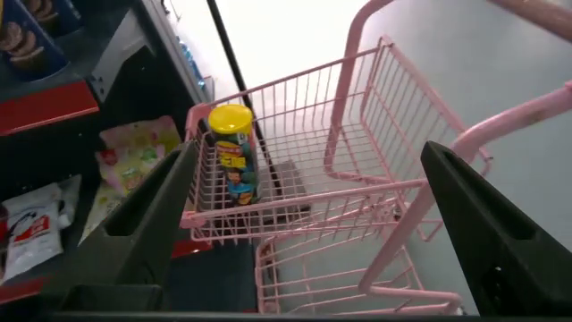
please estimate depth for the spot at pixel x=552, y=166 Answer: 125.0 centimeters.
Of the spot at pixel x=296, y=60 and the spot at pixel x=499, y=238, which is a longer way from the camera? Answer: The spot at pixel x=296, y=60.
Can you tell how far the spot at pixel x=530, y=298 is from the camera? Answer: 6.6 centimeters.
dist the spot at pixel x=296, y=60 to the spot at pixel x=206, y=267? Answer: 167.9 centimeters.
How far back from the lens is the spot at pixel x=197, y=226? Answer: 47.1 centimeters.
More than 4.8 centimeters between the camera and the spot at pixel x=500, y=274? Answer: Yes.
